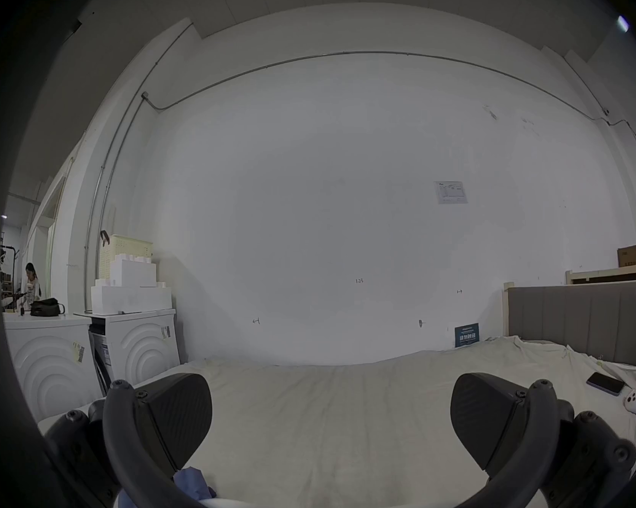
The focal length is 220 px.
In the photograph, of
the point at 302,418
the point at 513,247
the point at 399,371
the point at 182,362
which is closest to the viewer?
the point at 302,418

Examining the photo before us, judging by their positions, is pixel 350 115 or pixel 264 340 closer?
pixel 264 340

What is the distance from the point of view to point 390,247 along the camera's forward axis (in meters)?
1.200

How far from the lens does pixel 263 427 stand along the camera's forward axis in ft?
1.635

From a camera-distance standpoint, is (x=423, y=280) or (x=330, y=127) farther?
(x=330, y=127)

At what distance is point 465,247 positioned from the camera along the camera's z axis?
1.125 meters

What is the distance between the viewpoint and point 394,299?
1148 mm

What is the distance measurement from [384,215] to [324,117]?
35.10 inches

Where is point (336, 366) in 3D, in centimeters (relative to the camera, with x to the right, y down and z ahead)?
(9.1, 59.3, 103.0)

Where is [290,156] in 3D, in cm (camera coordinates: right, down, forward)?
(-19.5, -67.7, 139.9)

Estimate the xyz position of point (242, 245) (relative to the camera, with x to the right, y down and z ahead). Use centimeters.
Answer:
(-49.1, -5.8, 134.6)

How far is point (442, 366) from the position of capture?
796 mm

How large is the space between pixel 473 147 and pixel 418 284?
1149 millimetres

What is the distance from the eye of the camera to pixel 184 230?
4.769 ft

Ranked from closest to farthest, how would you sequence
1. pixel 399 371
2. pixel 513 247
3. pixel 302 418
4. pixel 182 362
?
pixel 302 418, pixel 399 371, pixel 513 247, pixel 182 362

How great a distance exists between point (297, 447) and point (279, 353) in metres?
0.815

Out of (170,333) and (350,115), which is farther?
(350,115)

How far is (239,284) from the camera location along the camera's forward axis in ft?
4.293

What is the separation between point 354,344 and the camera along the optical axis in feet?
3.729

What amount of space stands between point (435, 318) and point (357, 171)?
1020 millimetres

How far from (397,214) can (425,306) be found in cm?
57.1

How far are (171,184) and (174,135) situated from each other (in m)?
0.640

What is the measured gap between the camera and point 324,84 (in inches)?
58.82
